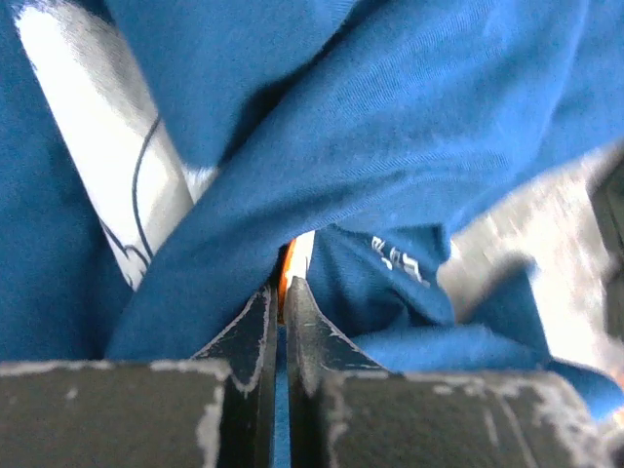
- The surface at (529, 253) is further than the surface at (257, 323) by how much, in cm?
= 14.6
- Estimate the distance from the camera to the surface at (233, 348). (Unit: cm)
= 8.5
- Which is closer: the surface at (456, 313), the surface at (417, 236)?
= surface at (417, 236)
- Find the depth of the surface at (129, 221). (Unit: cm)
= 13.1
